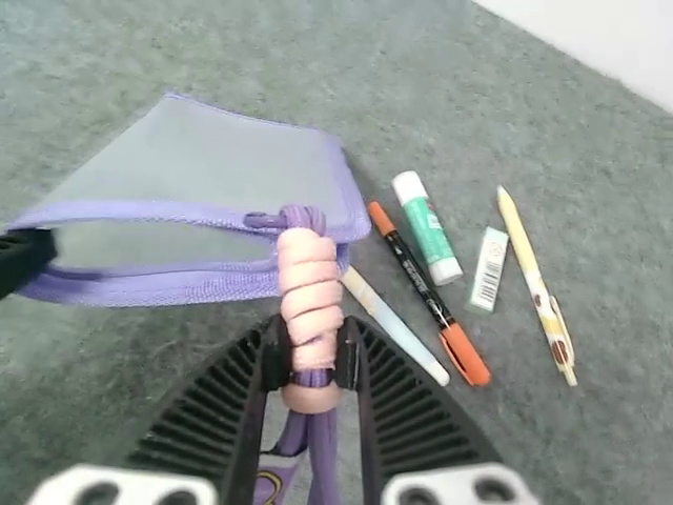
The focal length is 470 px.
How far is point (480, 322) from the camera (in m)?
0.32
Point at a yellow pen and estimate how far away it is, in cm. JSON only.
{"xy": [536, 284], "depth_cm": 32.4}
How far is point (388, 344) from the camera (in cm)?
11.7
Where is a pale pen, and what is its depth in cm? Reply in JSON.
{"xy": [395, 326], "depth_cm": 30.4}
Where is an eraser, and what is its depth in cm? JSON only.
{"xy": [488, 269], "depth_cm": 31.6}
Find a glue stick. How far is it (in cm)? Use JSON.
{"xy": [427, 226], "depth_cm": 32.0}
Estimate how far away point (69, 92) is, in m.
0.35
